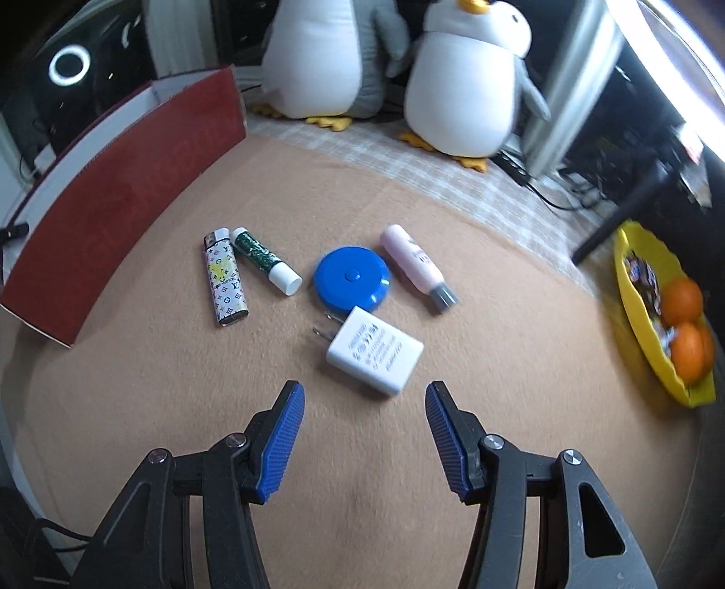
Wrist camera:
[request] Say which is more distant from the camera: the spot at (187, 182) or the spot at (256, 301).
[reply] the spot at (187, 182)
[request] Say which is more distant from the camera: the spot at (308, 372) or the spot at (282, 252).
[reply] the spot at (282, 252)
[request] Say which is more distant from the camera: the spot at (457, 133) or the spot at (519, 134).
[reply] the spot at (519, 134)
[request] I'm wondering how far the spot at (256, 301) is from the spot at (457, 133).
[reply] ~25.2 centimeters
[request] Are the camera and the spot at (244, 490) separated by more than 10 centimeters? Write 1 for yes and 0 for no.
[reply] 0
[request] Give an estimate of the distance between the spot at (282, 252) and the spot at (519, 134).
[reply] ~35.7 centimeters
